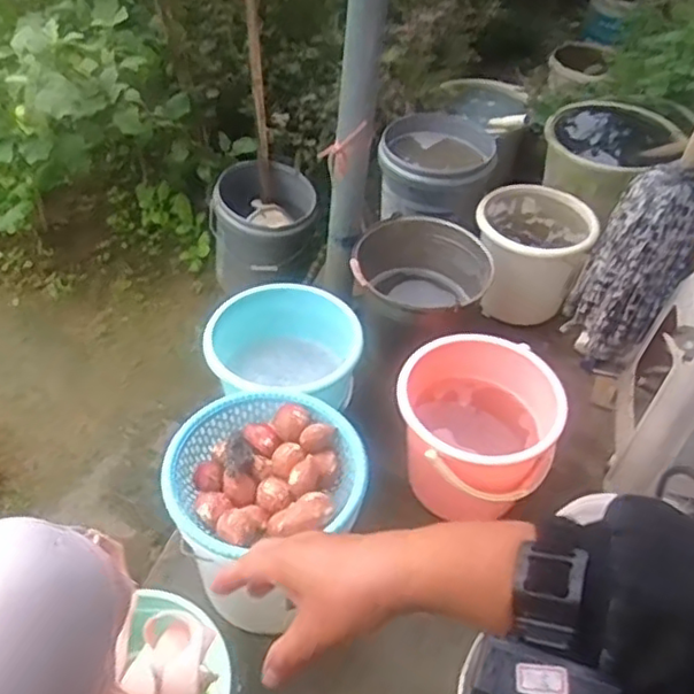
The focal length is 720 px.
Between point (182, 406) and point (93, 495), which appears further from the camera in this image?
point (182, 406)

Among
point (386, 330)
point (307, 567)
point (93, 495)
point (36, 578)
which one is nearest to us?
point (36, 578)

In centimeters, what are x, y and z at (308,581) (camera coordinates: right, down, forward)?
(-2.3, 14.0, 42.9)

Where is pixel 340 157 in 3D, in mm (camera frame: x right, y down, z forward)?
(-14, -419, 1602)

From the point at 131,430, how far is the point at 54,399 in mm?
218

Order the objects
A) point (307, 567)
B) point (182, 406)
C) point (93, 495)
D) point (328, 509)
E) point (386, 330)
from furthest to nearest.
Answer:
point (182, 406) → point (93, 495) → point (386, 330) → point (328, 509) → point (307, 567)

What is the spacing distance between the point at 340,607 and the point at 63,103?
170.6 centimetres

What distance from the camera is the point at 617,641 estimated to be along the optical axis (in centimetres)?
35.5

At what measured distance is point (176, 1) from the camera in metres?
2.502

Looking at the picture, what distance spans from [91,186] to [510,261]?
65.68 inches

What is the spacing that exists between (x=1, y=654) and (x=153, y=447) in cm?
175.0

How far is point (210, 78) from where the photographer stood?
2.473 meters

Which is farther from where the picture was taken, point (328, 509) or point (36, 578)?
point (328, 509)

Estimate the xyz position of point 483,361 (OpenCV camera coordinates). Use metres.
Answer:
(0.296, 0.031, 1.568)

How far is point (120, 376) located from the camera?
2.076 meters

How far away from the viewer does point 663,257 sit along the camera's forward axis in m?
1.535

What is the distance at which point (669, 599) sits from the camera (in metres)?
0.349

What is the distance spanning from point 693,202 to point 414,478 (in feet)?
2.652

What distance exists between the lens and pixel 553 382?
151.0 cm

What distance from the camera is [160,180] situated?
107.28 inches

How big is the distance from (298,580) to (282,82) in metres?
2.394

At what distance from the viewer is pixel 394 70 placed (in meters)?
2.459

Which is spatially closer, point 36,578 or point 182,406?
point 36,578
